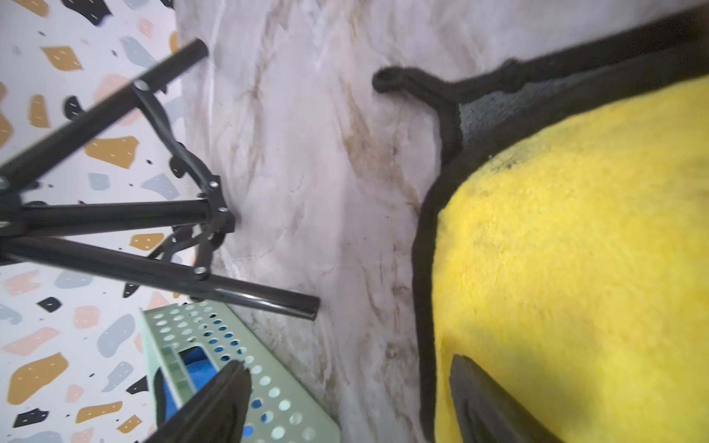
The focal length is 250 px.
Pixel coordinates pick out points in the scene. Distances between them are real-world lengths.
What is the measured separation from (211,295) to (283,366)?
0.11 meters

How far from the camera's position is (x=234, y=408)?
8.3 centimetres

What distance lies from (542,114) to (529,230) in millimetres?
37

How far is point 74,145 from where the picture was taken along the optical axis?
18.2cm

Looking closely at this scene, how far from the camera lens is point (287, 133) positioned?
0.18 m

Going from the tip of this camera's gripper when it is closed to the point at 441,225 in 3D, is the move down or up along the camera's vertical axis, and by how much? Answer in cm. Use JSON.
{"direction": "up", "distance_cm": 5.1}

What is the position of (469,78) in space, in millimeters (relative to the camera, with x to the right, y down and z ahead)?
(47, -56, 99)

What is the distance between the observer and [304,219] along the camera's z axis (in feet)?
0.60

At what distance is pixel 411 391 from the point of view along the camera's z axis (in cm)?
13.6

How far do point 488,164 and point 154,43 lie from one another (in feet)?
1.47

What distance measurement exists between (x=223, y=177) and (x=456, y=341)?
261 mm

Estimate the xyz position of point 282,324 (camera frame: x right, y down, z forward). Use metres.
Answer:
(-0.061, 0.081, 0.221)

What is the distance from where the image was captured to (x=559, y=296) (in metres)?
0.08

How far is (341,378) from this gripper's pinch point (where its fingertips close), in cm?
9.4

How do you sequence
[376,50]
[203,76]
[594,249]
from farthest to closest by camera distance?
[203,76]
[376,50]
[594,249]

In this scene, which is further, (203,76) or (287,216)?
(203,76)

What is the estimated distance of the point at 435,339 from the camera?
0.11 m

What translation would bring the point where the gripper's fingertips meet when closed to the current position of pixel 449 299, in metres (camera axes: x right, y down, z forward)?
(0.041, -0.023, 0.008)

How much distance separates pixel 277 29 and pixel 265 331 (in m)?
0.24

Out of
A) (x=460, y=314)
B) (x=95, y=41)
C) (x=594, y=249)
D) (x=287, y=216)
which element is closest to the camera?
(x=594, y=249)

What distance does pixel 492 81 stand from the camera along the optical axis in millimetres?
94

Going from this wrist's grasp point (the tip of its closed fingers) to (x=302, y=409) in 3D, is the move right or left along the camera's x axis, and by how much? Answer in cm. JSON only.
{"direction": "left", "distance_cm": 3.8}

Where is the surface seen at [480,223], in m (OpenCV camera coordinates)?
(0.049, -0.002, 0.093)

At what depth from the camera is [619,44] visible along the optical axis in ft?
0.24

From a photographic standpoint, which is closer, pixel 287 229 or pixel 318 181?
pixel 318 181

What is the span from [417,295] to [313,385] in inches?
5.17

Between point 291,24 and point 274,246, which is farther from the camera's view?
point 274,246
